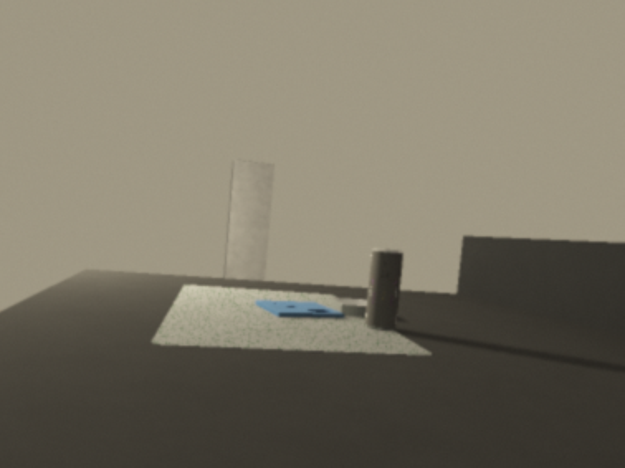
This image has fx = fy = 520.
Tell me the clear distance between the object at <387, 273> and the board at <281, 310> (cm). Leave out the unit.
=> 6
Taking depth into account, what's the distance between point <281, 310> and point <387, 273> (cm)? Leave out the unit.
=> 21
